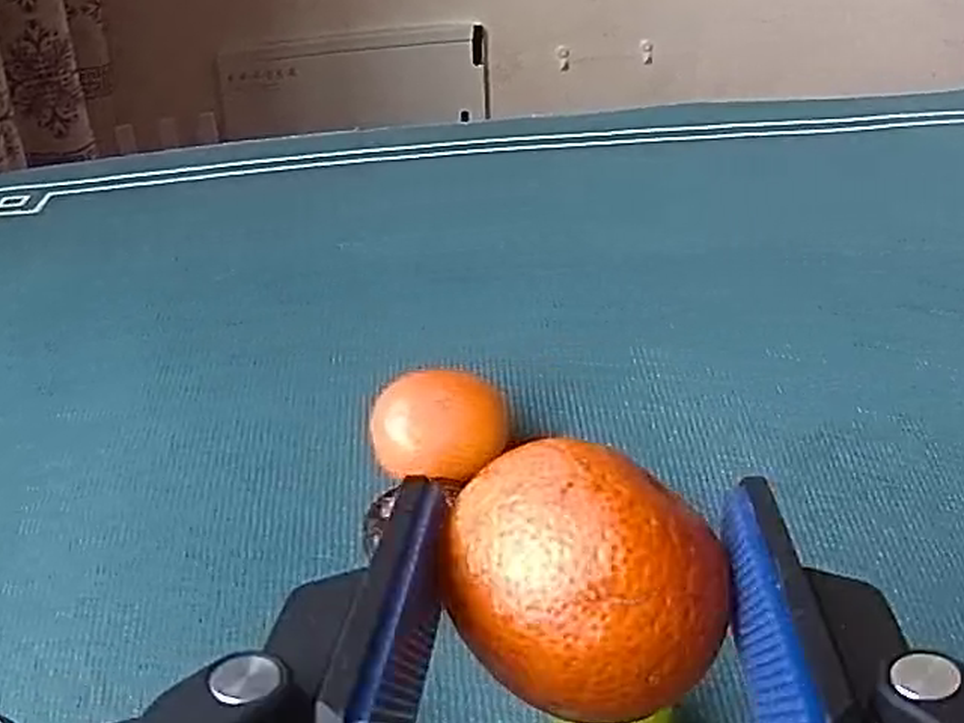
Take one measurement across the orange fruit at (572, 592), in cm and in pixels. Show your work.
True span ≈ 3.0 cm
Edge pixels: (497, 679), (665, 487)
Span in pixels = √((665 − 497)² + (679 − 487)²) = 255 px
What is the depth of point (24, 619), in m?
0.221
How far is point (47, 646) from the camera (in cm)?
21.5
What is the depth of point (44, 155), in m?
0.953
